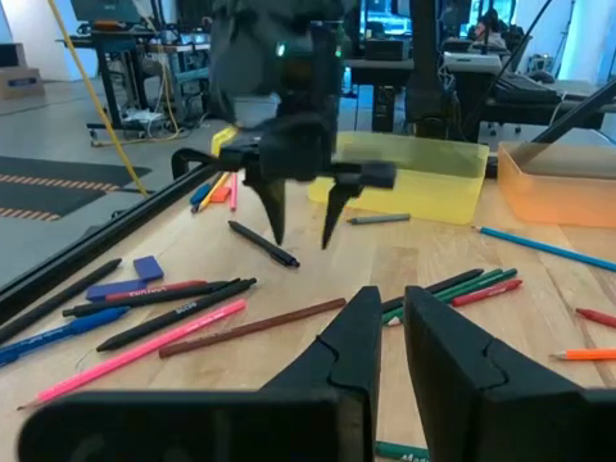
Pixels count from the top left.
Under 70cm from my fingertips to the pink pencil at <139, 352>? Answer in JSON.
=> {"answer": true}
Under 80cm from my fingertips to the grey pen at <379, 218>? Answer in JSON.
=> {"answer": true}
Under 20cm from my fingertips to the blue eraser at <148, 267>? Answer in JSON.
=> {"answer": false}
